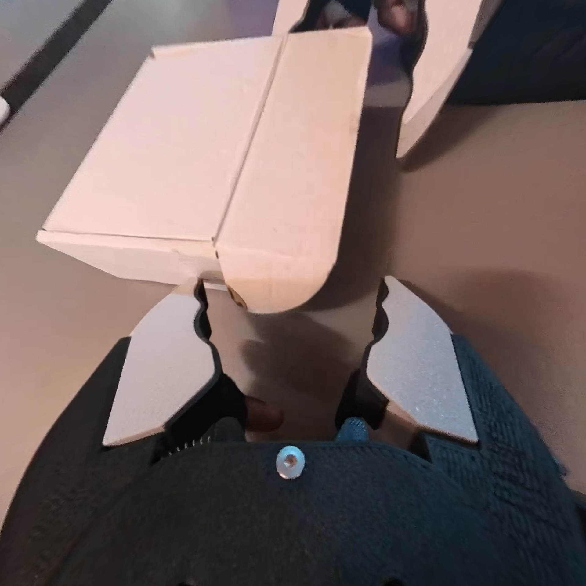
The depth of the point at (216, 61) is 15.4 cm.
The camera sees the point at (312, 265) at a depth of 10.1 cm.
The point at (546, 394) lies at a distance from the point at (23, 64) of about 57.0 cm.
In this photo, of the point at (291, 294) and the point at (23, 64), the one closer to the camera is the point at (291, 294).
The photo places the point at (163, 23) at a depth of 28.6 cm.
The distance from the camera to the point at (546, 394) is 12.6 cm.
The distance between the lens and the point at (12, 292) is 18.2 cm.
